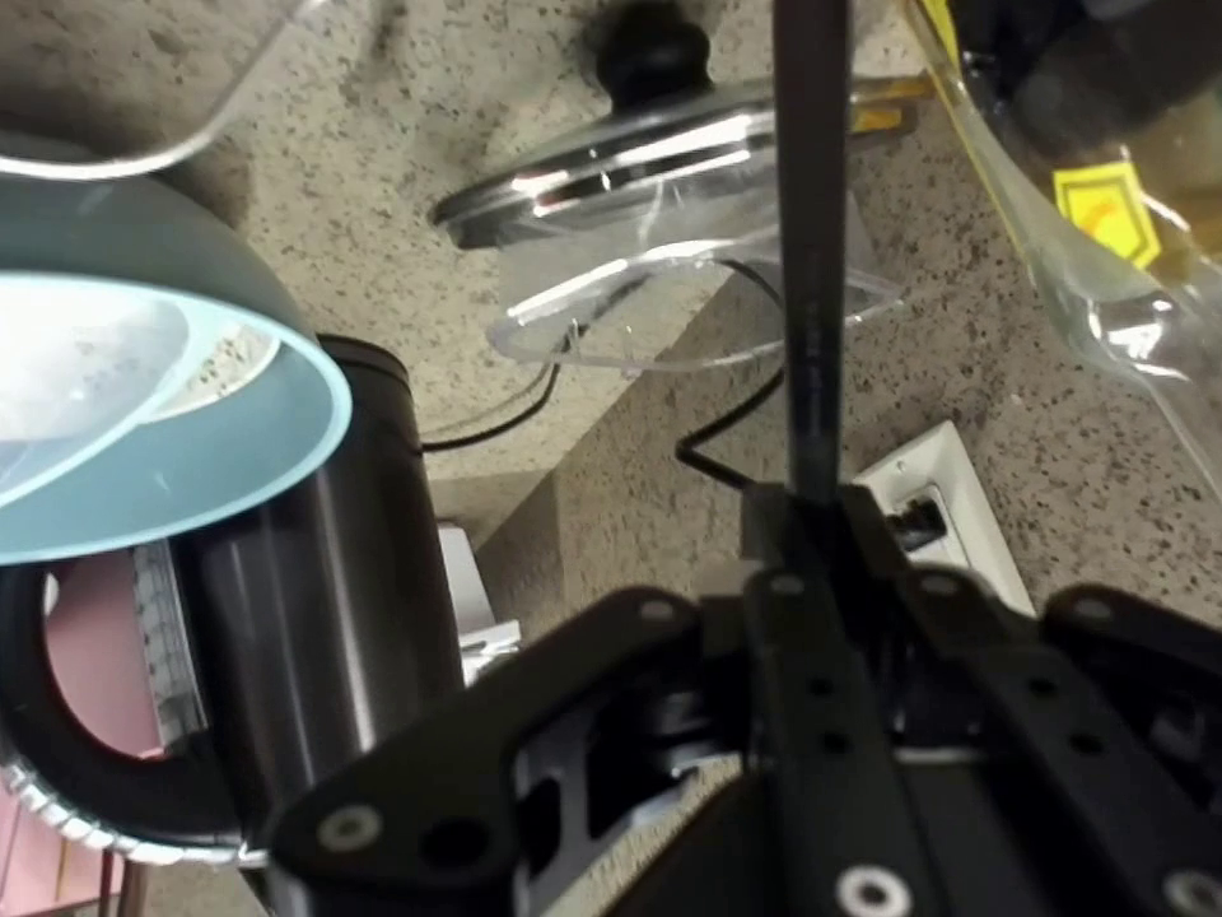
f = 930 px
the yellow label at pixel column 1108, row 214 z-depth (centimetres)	19.3
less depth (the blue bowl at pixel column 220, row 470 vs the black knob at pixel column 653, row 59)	black knob
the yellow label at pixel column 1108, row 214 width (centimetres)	1.6
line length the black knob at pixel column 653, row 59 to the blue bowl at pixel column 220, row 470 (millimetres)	250
